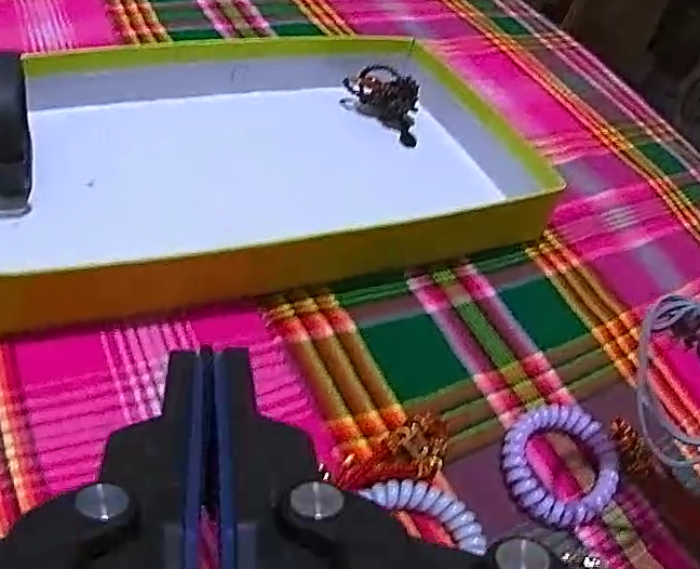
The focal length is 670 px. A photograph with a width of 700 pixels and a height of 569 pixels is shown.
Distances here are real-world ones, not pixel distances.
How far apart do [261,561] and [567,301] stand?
0.876 ft

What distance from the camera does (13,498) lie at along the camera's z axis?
17.9 cm

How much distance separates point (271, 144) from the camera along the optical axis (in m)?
0.336

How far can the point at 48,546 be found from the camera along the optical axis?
68 mm

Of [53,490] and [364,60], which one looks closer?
[53,490]

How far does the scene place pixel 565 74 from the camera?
0.502 metres

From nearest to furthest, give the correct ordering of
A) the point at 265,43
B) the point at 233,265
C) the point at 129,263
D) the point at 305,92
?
1. the point at 129,263
2. the point at 233,265
3. the point at 265,43
4. the point at 305,92

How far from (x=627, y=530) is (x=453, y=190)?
19.4cm

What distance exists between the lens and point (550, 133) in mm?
425

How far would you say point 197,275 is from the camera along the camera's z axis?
9.23 inches

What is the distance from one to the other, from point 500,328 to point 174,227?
149 mm

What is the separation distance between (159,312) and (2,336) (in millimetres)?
59

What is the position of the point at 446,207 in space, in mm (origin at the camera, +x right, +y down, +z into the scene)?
(50, -38, 336)

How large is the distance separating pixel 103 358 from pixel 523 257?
0.677 feet

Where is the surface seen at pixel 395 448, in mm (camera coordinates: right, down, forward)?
(17, 56, 224)

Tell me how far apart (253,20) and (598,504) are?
37.5cm

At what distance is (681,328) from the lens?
8.08 inches

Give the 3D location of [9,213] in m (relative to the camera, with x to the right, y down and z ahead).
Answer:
(-0.145, -0.028, 0.256)

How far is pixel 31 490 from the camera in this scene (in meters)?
0.183

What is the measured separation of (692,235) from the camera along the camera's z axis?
1.286ft

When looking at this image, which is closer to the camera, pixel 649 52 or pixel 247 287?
pixel 247 287

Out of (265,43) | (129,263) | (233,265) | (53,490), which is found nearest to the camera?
(53,490)

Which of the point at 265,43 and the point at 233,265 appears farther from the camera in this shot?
the point at 265,43
